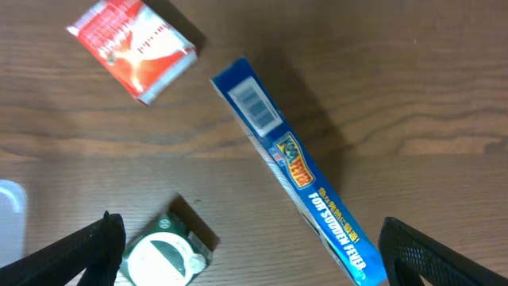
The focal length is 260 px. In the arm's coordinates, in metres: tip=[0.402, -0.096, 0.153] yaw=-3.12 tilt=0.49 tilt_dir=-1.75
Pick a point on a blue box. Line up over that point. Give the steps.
Blue box: at (350, 246)
Going straight down, the gripper lands at: (234, 184)
Gap right in the image: about 0.068 m
Gap up in the image: about -0.027 m
Image right, in the arm's axes = (cos(yaw), sin(yaw)) = (cos(-3.12), sin(-3.12)) = (-1.000, -0.022)
Image up, in the arm's axes = (-sin(yaw), cos(yaw)) = (0.022, -1.000)
Move = gap right * image right + gap up * image up = 0.068 * (-1.000, -0.022) + (-0.027) * (0.022, -1.000) = (-0.069, 0.026) m
Goal = tip + move = (0.402, -0.096) + (-0.069, 0.026) = (0.333, -0.070) m
Length of the move = sqrt((-0.069)^2 + 0.026^2) = 0.074 m
Lined up to begin with (within 0.02 m)? 0.074 >= 0.02, so no
